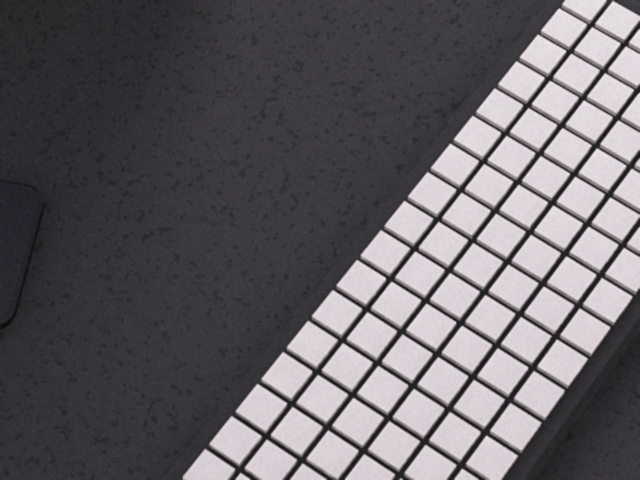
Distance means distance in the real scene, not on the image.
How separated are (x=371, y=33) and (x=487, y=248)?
138mm

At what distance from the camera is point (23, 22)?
1019 millimetres

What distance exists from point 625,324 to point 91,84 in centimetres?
28.2

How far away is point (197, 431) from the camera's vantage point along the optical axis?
0.901 metres

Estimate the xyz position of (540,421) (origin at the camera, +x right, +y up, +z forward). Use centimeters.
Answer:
(9.6, -7.9, 90.3)

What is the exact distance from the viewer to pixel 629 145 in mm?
968

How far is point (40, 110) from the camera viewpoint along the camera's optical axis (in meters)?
0.994

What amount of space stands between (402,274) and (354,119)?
0.318ft

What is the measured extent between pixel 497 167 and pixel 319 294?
10.6 cm

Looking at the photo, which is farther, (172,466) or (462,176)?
(462,176)

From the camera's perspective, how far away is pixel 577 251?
37.02 inches

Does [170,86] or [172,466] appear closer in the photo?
[172,466]

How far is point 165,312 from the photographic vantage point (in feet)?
3.092

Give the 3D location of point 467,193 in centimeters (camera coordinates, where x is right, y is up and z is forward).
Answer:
(6.8, 2.2, 95.8)

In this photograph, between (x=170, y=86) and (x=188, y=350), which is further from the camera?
(x=170, y=86)

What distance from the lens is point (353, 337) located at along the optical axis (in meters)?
0.918

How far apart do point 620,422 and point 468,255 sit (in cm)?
10.1

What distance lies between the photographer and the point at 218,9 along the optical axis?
1.024 m

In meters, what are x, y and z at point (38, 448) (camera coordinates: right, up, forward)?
(-0.124, -0.092, 0.909)

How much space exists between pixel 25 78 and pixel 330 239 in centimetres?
17.2

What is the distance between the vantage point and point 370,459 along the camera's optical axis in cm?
89.0
